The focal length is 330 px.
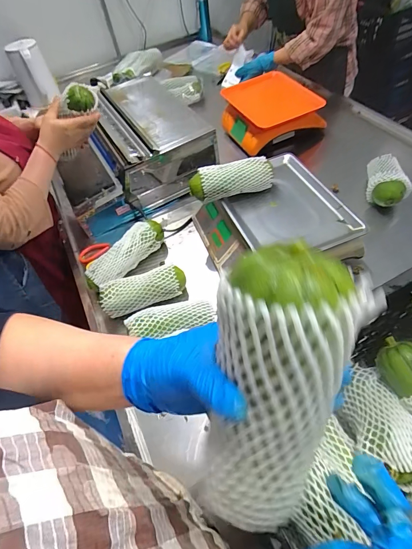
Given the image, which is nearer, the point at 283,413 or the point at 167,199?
the point at 283,413

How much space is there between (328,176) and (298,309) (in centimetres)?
116.7

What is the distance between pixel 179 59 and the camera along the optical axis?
167.3 centimetres

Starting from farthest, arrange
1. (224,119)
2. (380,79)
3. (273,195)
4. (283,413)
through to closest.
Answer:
(380,79), (224,119), (273,195), (283,413)

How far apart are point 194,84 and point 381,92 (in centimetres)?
106.7

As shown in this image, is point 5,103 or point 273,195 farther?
point 5,103

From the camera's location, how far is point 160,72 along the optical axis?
1.36 meters

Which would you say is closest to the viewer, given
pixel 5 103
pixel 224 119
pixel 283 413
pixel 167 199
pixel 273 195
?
pixel 283 413

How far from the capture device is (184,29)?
185.7 cm

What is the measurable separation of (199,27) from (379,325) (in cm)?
183.8

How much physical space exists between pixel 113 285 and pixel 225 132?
0.75 m

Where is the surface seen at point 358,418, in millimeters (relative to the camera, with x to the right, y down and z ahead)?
(210, 198, 453)

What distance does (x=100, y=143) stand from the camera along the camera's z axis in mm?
957

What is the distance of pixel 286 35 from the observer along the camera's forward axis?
1.24m

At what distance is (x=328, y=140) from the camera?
1.20 metres

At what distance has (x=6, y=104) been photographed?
148.6 centimetres

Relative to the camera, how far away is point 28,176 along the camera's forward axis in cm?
74.2

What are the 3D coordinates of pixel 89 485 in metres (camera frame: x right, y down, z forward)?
(-0.079, 0.143, 0.223)

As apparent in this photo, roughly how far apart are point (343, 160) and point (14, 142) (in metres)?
1.03

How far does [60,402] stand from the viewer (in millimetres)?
284

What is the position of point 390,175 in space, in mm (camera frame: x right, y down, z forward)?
(463, -248, 827)

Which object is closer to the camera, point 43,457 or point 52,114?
point 43,457

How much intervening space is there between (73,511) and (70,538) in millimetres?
14
